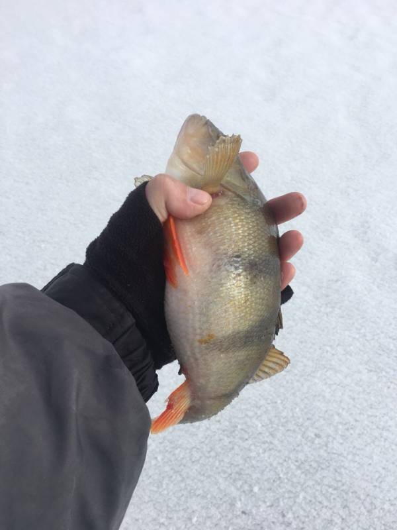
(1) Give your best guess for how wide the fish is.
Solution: about 6.8 centimeters
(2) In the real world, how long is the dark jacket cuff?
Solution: about 9.9 centimeters
